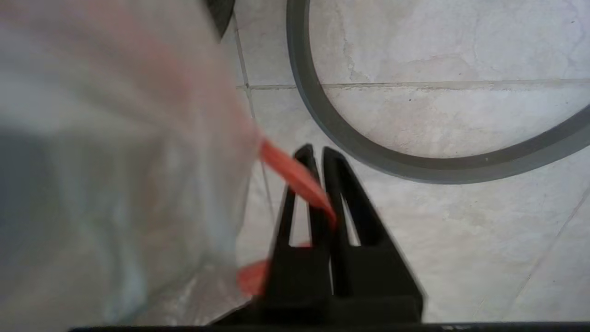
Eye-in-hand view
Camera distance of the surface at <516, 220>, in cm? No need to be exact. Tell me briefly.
The estimated depth of the surface at <516, 220> from the camera is 30 cm.
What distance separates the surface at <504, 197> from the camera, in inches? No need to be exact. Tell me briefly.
The surface at <504, 197> appears at a camera distance of 11 in.
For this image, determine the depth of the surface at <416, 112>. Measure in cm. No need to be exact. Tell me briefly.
Relative to the camera, the surface at <416, 112> sits at a depth of 25 cm.
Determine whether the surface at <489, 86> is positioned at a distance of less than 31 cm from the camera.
Yes
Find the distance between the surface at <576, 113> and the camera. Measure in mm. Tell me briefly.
In camera coordinates, the surface at <576, 113> has a depth of 224 mm.
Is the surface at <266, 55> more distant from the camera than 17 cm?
Yes
